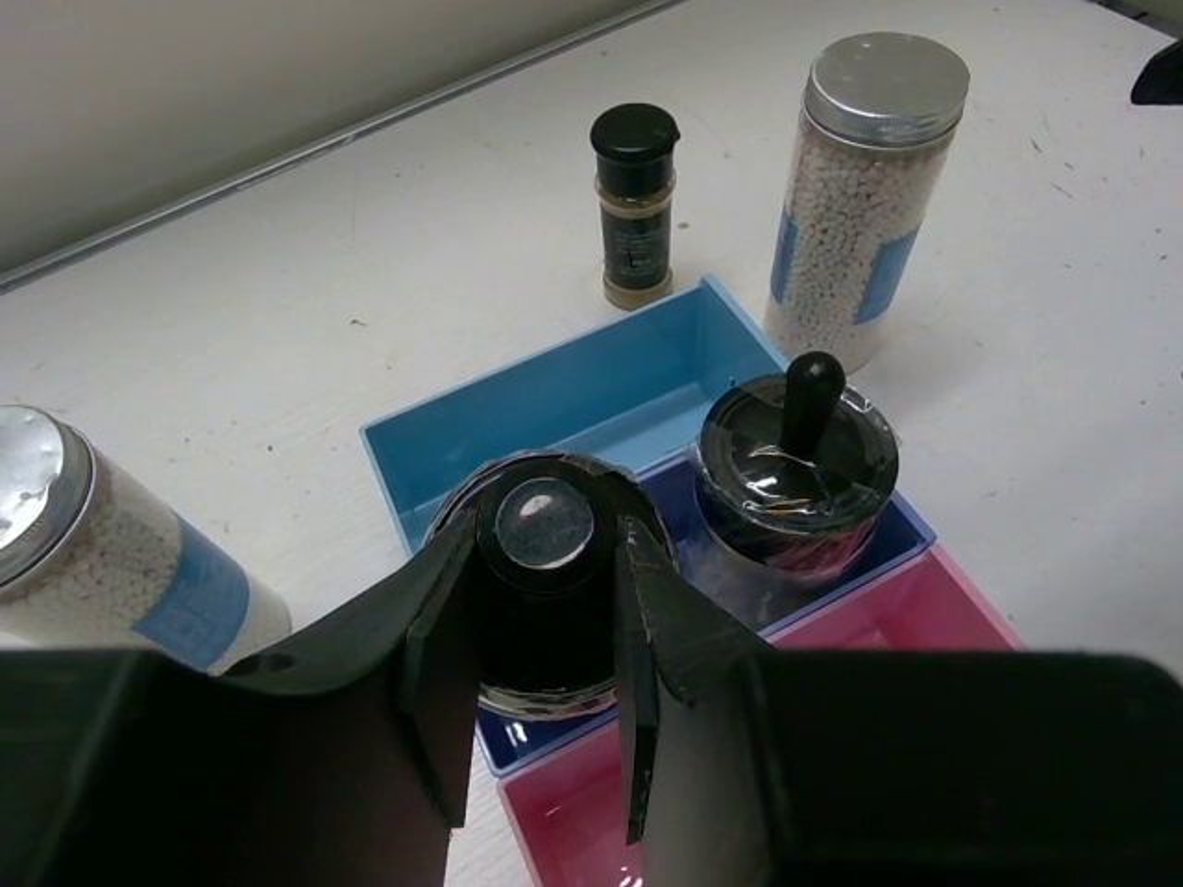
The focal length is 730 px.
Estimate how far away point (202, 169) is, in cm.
53.7
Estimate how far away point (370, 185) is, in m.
0.496
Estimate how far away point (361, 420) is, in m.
0.390
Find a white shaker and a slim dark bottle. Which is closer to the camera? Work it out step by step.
White shaker: pixel (884, 93), depth ≈ 26.2 cm
Slim dark bottle: pixel (634, 137), depth ≈ 33.2 cm
Compare the depths: 26.2 < 33.2
Closer: white shaker
